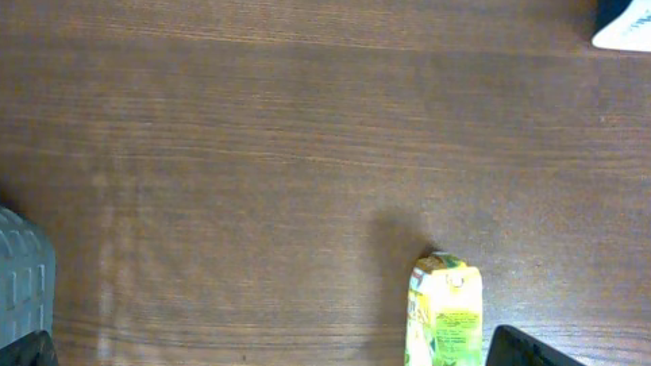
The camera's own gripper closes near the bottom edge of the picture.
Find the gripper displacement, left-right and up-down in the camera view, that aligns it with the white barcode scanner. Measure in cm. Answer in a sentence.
For a straight-on approach to the white barcode scanner, shift the end effector 30 cm to the right and 5 cm up.
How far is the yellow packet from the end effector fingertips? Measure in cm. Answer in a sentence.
Distance from the claw tips to the yellow packet is estimated at 27 cm.
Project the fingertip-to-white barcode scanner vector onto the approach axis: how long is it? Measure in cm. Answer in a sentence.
Counting only the direction the gripper points, the white barcode scanner is ahead of the jaw tips by 30 cm.
